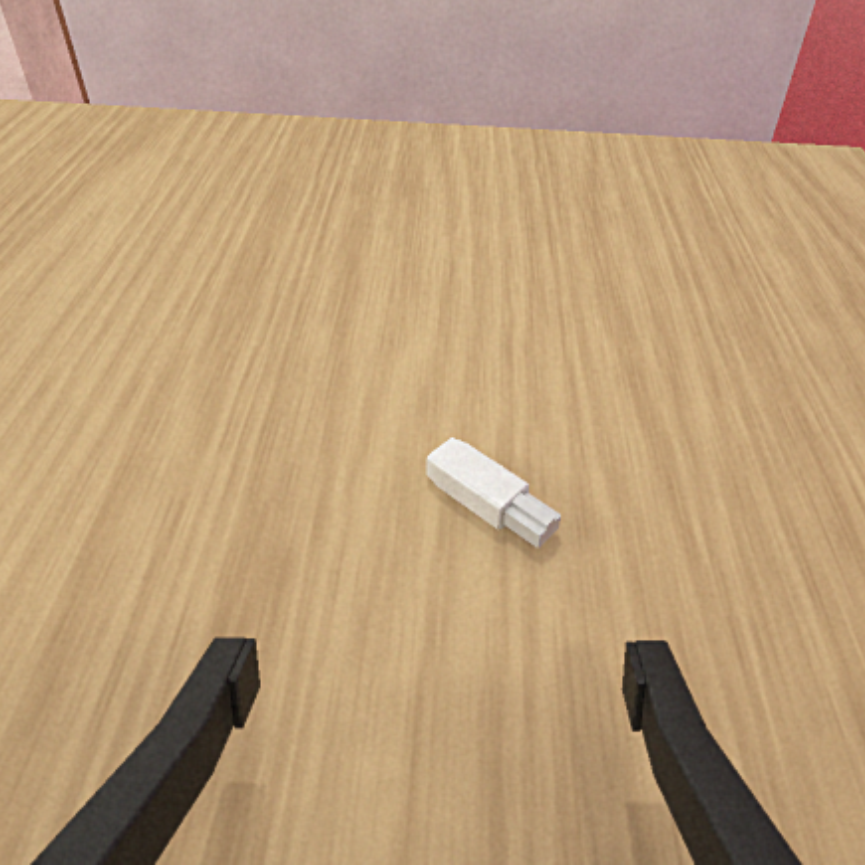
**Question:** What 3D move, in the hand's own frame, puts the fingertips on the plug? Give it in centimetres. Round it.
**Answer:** 1 to the right / 1 up / 7 forward

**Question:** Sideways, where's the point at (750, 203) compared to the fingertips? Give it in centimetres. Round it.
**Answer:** 17 to the right

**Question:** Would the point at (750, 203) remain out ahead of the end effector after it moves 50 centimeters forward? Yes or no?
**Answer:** No

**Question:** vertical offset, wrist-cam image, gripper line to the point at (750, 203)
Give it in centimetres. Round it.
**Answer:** 8 up

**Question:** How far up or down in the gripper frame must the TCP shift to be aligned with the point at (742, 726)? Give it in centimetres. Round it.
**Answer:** 3 down

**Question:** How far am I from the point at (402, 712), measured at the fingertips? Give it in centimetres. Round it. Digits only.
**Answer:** 3

